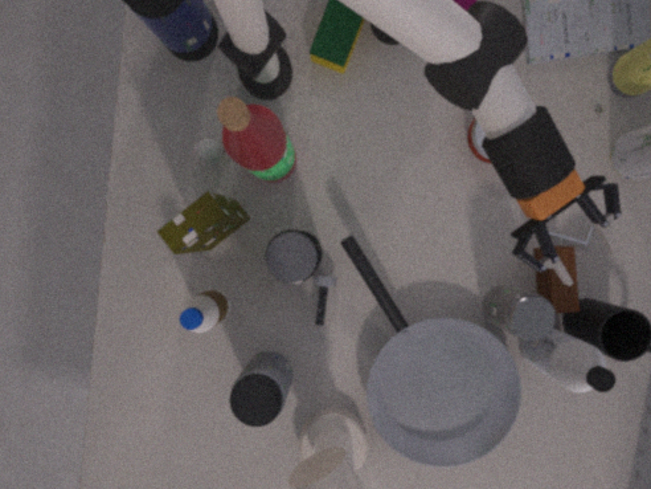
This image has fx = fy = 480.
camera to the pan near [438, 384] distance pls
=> 0.783 m
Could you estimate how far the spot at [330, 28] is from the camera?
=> 0.742 m
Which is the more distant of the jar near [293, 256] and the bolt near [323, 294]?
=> the bolt
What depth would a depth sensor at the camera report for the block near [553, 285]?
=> 0.722 m
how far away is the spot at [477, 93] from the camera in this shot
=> 0.428 m
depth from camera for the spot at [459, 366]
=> 0.781 m
